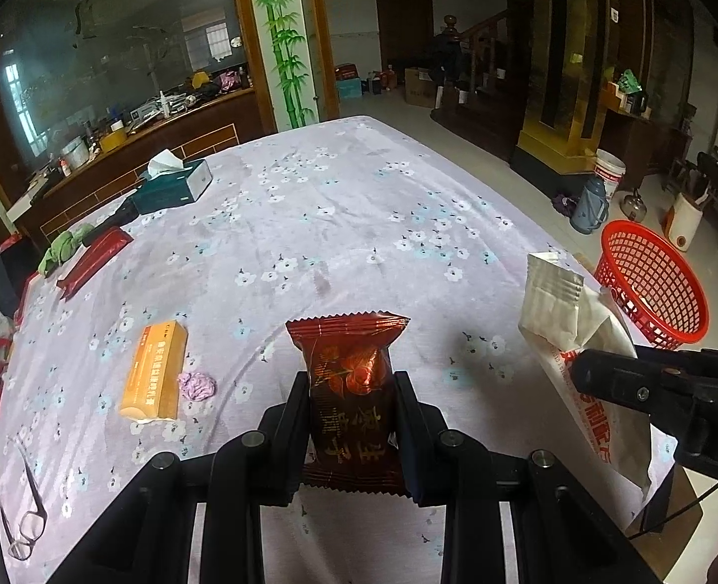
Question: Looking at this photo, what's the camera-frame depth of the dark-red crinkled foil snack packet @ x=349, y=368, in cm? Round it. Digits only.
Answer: 10

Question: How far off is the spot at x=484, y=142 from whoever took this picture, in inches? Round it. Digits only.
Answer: 89

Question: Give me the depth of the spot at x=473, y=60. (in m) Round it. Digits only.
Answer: 2.31

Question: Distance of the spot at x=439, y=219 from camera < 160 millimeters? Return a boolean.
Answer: False

